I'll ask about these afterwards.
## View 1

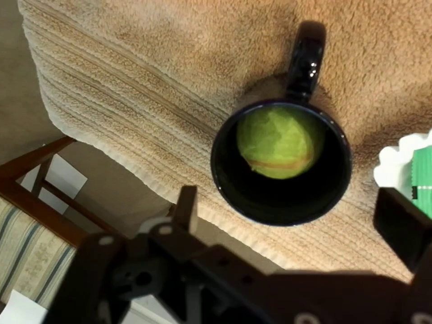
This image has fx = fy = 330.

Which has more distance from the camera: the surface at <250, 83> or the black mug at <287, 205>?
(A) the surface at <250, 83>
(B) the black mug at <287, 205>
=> A
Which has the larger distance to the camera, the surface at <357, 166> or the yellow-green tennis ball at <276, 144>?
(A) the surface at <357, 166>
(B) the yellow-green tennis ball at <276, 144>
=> A
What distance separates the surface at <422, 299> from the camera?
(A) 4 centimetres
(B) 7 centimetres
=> B
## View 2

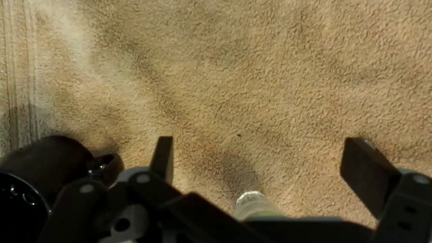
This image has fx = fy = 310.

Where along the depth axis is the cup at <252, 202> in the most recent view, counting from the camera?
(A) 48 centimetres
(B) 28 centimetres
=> B
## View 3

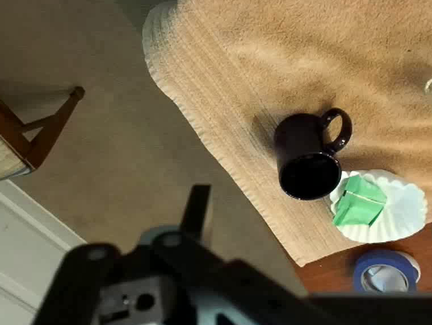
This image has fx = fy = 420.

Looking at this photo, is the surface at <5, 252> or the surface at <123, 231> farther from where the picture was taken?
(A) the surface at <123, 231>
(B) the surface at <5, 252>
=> A
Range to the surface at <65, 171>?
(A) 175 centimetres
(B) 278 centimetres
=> A
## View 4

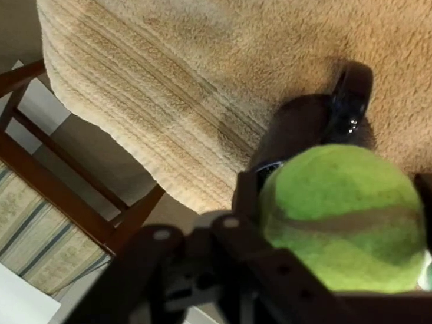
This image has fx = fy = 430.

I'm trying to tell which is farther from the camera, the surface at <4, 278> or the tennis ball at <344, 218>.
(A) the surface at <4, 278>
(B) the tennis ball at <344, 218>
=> A
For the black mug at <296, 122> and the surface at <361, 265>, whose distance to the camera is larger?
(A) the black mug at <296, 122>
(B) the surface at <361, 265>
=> A
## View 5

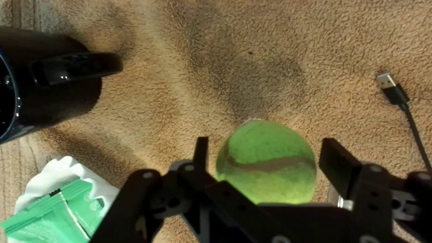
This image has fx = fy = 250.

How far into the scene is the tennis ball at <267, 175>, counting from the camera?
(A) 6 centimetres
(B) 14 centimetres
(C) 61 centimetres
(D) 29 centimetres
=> B
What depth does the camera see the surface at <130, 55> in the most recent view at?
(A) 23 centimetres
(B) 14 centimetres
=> A
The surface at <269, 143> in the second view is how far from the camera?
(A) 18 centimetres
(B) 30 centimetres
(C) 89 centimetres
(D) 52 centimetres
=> B
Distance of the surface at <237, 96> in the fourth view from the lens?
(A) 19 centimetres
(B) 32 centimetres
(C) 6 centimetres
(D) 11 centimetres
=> B
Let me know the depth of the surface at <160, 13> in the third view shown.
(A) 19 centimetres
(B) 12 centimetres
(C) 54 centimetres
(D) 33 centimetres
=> C
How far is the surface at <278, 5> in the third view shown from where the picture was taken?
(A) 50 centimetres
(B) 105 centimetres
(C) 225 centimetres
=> A
